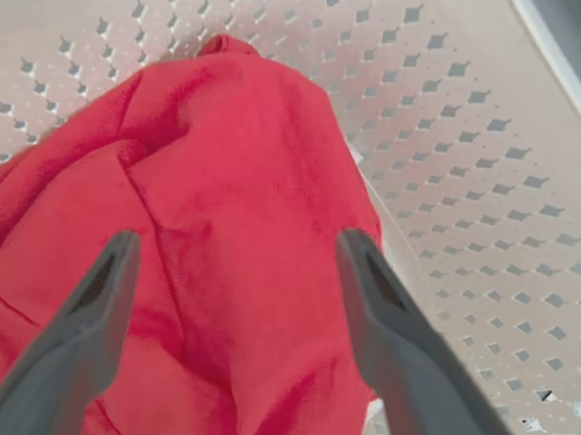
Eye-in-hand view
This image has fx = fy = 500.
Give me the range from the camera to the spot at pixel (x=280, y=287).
The estimated depth of the spot at pixel (x=280, y=287) from the camera is 15.9 cm.
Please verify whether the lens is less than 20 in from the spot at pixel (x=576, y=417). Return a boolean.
True
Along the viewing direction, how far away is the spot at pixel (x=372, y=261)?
From the viewpoint of this photo, the spot at pixel (x=372, y=261) is 9.9 cm away.
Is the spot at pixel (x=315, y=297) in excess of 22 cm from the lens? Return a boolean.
False
